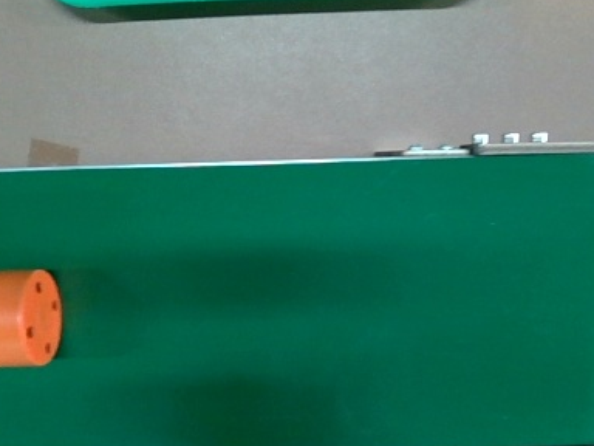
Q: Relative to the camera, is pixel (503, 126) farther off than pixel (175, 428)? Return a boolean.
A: True
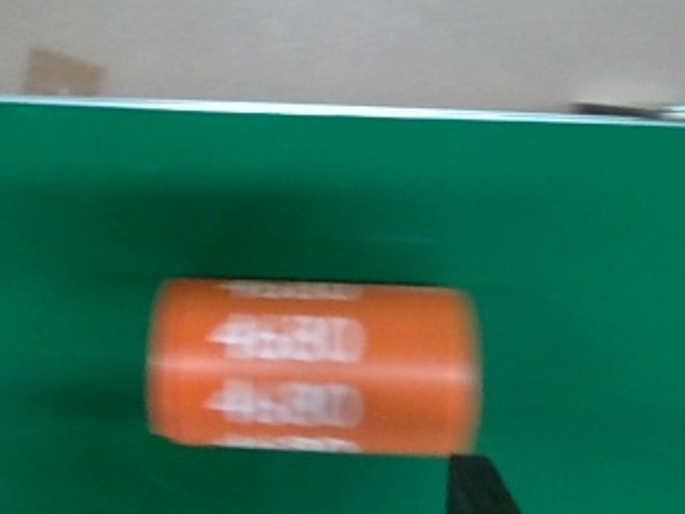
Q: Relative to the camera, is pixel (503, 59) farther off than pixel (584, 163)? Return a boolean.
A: True
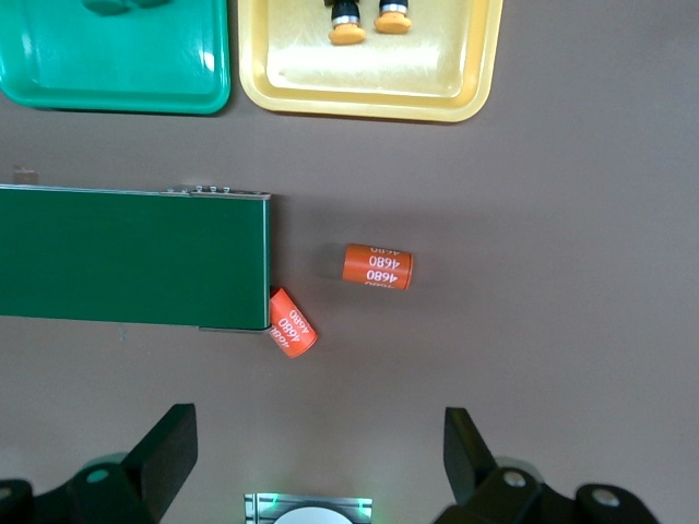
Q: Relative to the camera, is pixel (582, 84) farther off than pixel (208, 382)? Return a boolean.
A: False
